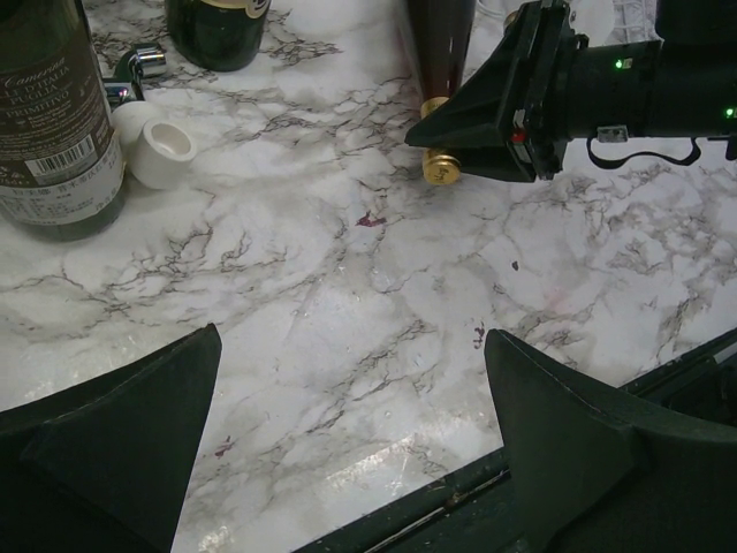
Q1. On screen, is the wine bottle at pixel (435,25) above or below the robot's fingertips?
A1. Above

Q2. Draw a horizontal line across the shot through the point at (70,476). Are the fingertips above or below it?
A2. Above

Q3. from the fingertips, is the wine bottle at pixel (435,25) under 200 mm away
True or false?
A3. False

